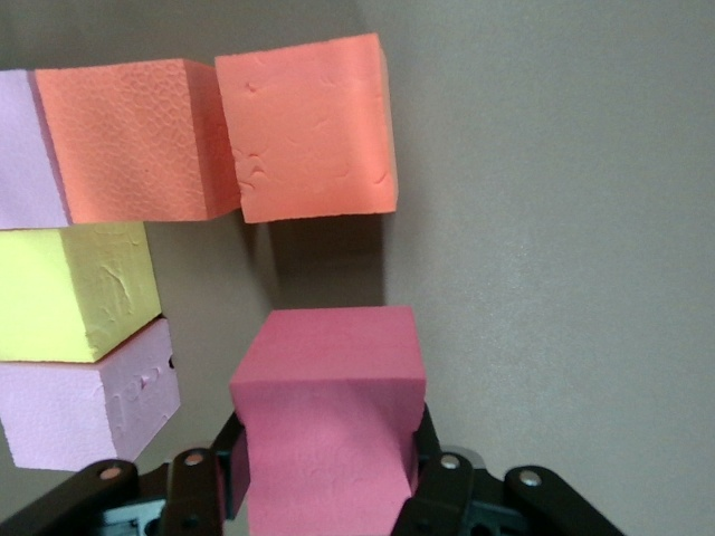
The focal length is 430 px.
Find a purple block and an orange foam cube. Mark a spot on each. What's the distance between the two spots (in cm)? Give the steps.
Purple block: pixel (34, 203), depth ≈ 17.4 cm
Orange foam cube: pixel (306, 106), depth ≈ 15.4 cm
Difference across the image ≈ 11.8 cm
Depth difference = 17.4 - 15.4 = 2.0 cm
Distance = √(difference across the image² + depth difference²) = √(11.8² + 2.0²) = 12.0 cm
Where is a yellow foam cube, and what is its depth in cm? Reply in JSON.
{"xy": [78, 285], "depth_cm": 19.0}
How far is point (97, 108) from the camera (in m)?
0.161
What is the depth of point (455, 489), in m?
0.102
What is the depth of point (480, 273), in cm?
22.5
